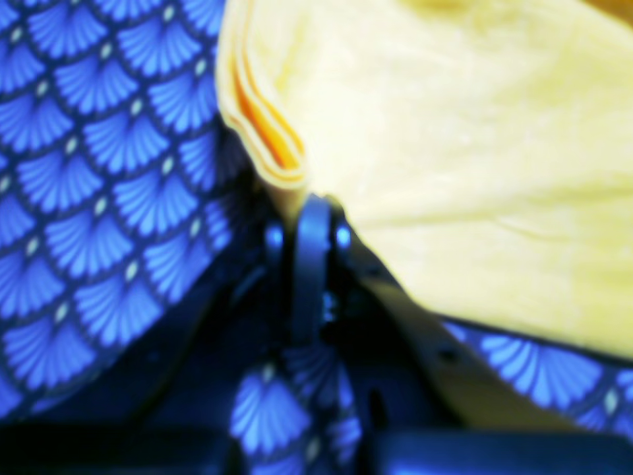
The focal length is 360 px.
The image puts the surface at (108, 130) at a depth of 0.133 meters.
The depth at the surface at (30, 220) is 0.127 meters.
The camera's distance to the surface at (84, 319) comes out to 0.119 meters.
The surface at (11, 216) is at a depth of 0.128 meters.
The distance from the camera to the surface at (145, 314) is 0.119 meters.
Measured point to point, the surface at (30, 220) and the surface at (112, 343) are 0.058 meters apart.
